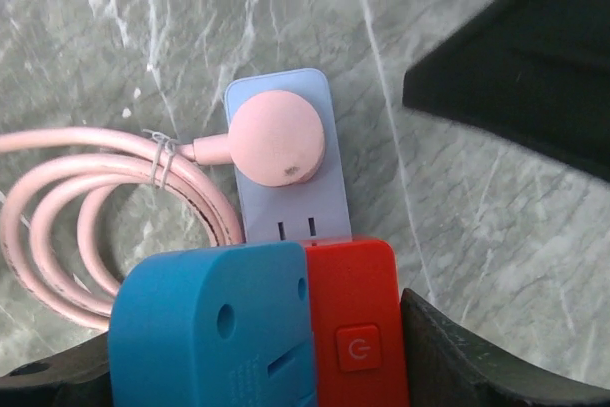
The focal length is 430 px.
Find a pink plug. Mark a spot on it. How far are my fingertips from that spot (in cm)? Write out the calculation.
Where the fingertips would meet: at (308, 293), depth ≈ 14.9 cm
Pink plug: at (272, 144), depth ≈ 16.2 cm
Forward = object depth - fingertip depth = 16.2 - 14.9 = 1.3 cm
Right of the fingertips ≈ -1.4 cm
Down from the fingertips ≈ -5.4 cm
Total distance = sqrt(forward^2 + right^2 + down^2) = sqrt(1.3^2 + (-1.4)^2 + (-5.4)^2) = 5.7 cm
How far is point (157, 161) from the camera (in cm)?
16.5
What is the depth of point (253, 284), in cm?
8.4
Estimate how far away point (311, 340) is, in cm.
11.3
